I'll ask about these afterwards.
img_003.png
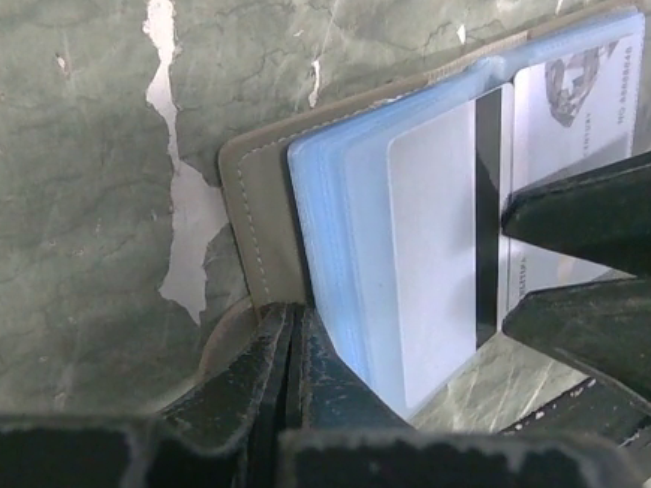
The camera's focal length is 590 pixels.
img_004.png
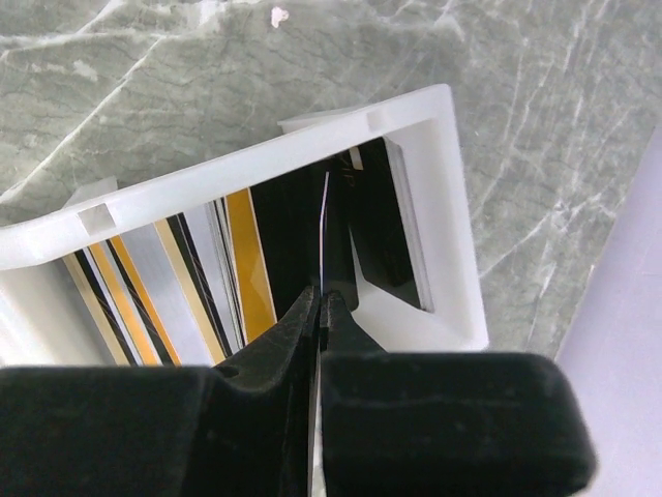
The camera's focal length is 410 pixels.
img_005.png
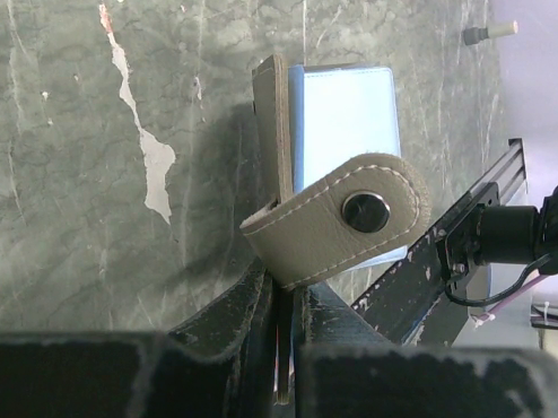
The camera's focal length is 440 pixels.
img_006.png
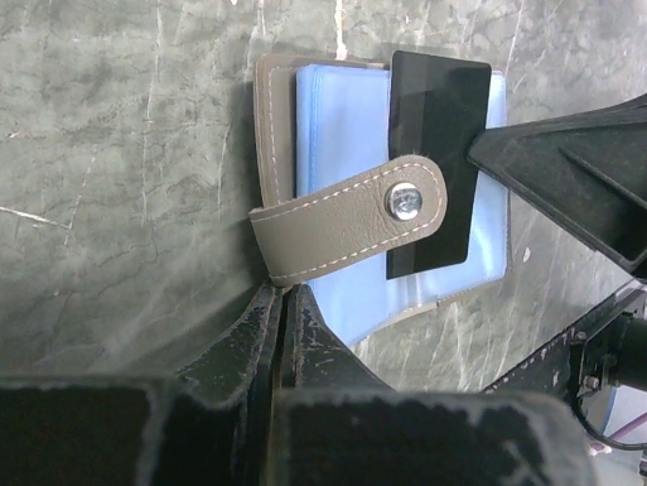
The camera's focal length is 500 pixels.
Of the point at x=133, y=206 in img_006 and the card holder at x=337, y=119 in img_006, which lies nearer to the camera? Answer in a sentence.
Comparing how far the point at x=133, y=206 in img_006 and the card holder at x=337, y=119 in img_006 are from the camera, the nearer is the point at x=133, y=206 in img_006.
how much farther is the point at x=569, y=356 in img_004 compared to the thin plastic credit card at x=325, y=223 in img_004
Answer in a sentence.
Seen from the camera, the point at x=569, y=356 in img_004 lies further off than the thin plastic credit card at x=325, y=223 in img_004 by about 210 mm.
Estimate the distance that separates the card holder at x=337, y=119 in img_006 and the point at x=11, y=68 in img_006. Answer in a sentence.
In the real scene, the card holder at x=337, y=119 in img_006 and the point at x=11, y=68 in img_006 are separated by 85 mm, point to point.
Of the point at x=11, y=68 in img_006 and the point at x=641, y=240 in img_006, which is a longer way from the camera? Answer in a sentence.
Of the point at x=11, y=68 in img_006 and the point at x=641, y=240 in img_006, the one farther from the camera is the point at x=641, y=240 in img_006.
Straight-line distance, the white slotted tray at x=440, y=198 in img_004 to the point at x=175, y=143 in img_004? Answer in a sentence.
The 3D distance between the white slotted tray at x=440, y=198 in img_004 and the point at x=175, y=143 in img_004 comes to 118 mm.
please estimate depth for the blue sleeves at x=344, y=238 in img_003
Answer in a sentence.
The depth of the blue sleeves at x=344, y=238 in img_003 is 141 mm.
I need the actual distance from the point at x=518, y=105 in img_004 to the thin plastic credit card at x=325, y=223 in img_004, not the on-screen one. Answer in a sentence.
Between the point at x=518, y=105 in img_004 and the thin plastic credit card at x=325, y=223 in img_004, the distance is 172 mm.
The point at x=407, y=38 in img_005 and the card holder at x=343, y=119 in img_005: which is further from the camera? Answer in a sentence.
Comparing the point at x=407, y=38 in img_005 with the card holder at x=343, y=119 in img_005, the object at greater depth is the point at x=407, y=38 in img_005.
